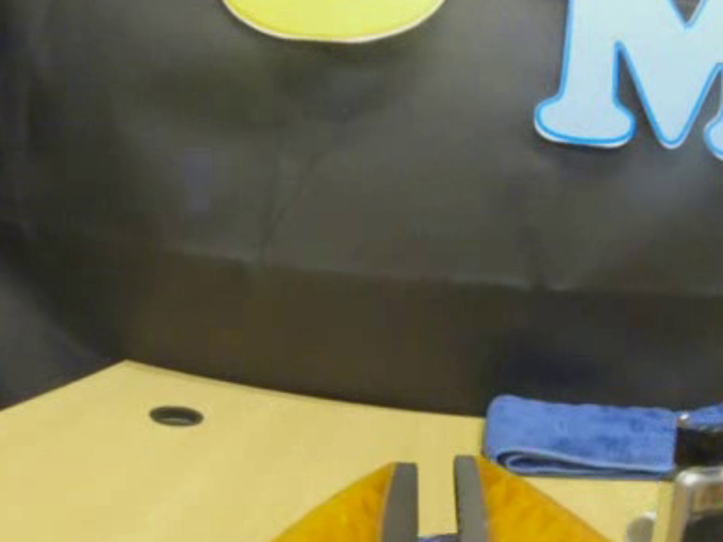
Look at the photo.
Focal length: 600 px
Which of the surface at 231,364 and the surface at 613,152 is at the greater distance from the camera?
the surface at 231,364
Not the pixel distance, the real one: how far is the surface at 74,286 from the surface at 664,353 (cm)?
76.0 centimetres
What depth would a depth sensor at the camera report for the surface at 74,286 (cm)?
72.2 centimetres
